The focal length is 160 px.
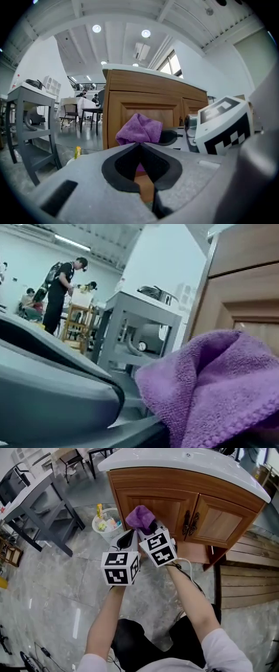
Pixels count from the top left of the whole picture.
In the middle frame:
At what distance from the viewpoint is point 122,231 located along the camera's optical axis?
3.874 meters

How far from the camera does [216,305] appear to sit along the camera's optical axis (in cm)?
14.9

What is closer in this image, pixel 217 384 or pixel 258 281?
pixel 217 384

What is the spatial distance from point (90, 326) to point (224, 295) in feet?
7.721

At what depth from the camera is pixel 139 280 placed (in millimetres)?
3144

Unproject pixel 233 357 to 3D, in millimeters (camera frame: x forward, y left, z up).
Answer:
(88, -59, -14)

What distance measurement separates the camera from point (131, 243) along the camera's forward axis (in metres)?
4.074

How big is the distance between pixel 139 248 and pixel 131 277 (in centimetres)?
60.7

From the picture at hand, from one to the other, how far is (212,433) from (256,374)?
0.044 meters

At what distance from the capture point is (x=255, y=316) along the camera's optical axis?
105mm

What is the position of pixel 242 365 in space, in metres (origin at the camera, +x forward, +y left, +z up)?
(0.082, -0.062, -0.019)

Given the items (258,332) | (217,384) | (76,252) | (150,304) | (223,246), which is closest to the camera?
(217,384)

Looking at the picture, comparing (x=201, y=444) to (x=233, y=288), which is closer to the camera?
(x=201, y=444)

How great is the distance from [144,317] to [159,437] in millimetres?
833

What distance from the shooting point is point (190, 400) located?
3.33 inches

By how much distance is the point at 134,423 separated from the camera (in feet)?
0.300

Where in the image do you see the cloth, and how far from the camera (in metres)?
[216,392], 0.075 metres

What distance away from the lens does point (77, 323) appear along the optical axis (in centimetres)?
235.1
